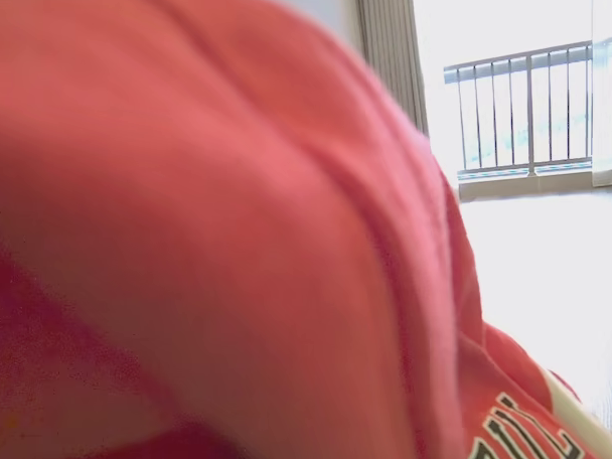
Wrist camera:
(1) Would the surface at (454, 75) be more than 8 ft from the camera in this shot?
Solution: Yes
(2) Estimate the real-world distance between the surface at (592, 320) and the surface at (516, 130). Answer in feet. Round it.
Solution: 8 ft
(3) Please tell me whether the surface at (447, 67) or the surface at (592, 320) is farther from the camera.
Solution: The surface at (447, 67)
(4) Of the surface at (522, 303) and the surface at (414, 89), which lies nearer to the camera?
Solution: The surface at (522, 303)
(5) the surface at (516, 130) further than 6 ft from cam
Solution: Yes
(6) What's the distance to the surface at (481, 223) from the camera position (feet)? Round it.
Solution: 9 ft
